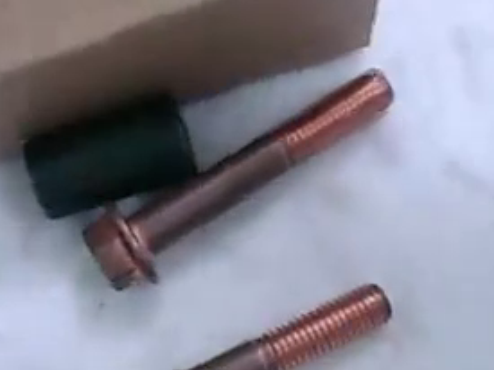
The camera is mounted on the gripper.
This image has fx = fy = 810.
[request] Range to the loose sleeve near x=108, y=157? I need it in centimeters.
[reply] Its depth is about 20.9cm.
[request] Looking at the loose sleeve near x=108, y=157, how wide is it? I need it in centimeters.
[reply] I'd estimate 2.2cm.
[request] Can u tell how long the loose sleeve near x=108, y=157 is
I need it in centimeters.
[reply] It measures roughly 4.2cm.
